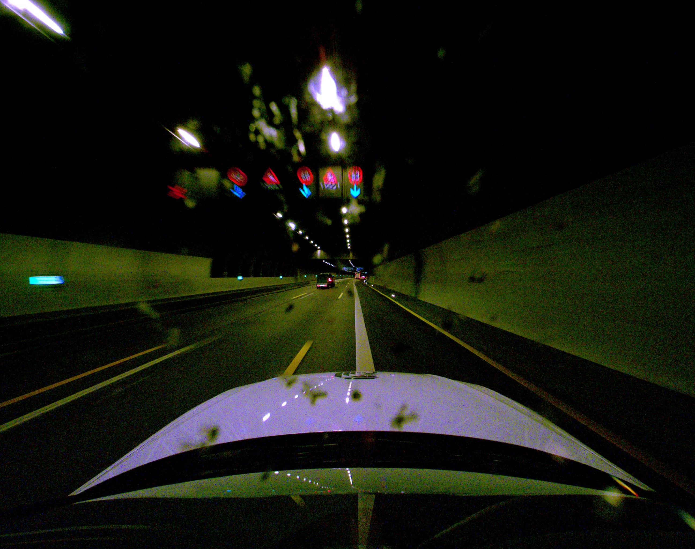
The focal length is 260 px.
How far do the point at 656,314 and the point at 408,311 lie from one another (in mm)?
8201

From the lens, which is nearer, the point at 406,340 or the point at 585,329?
the point at 585,329

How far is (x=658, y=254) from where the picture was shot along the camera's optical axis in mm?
3570

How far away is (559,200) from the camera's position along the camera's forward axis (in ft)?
16.4

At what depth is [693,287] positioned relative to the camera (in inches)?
127

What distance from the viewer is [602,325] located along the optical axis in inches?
169

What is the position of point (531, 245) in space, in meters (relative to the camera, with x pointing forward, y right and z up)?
(6.07, 4.19, 0.63)

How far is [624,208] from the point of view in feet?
12.8

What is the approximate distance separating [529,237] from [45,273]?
57.1 ft

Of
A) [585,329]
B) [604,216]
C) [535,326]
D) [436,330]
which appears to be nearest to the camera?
[604,216]

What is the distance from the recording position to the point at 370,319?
9360 mm

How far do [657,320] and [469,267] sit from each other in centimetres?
595

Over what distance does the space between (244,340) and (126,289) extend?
41.8 feet

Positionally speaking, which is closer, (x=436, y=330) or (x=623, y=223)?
(x=623, y=223)

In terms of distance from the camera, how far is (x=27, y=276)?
10.1 m

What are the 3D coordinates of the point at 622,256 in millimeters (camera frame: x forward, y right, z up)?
(4050, 4206, 250)

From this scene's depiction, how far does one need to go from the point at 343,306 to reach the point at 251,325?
5.68m

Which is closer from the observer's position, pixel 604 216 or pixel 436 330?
pixel 604 216

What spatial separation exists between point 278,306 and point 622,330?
1255 cm

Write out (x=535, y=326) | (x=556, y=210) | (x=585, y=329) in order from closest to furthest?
(x=585, y=329) < (x=556, y=210) < (x=535, y=326)

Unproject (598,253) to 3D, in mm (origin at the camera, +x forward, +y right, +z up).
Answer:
(4469, 4223, 334)

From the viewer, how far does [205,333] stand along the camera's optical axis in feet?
23.4

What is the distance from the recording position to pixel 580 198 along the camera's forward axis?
180 inches
